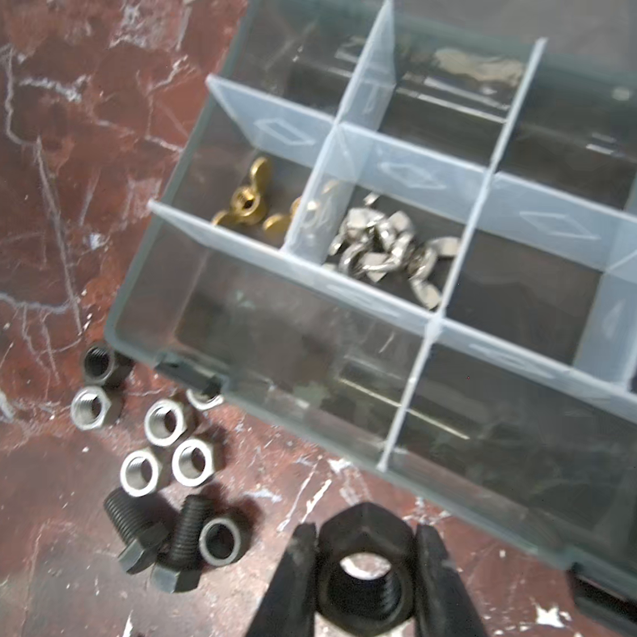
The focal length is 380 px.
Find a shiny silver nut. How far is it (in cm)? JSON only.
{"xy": [96, 406], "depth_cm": 23.6}
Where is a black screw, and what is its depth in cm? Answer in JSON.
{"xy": [142, 534], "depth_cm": 20.1}
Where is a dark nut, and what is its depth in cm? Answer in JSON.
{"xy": [365, 605], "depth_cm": 8.8}
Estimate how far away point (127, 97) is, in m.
0.266
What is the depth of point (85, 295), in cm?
24.8
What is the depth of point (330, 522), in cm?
10.1
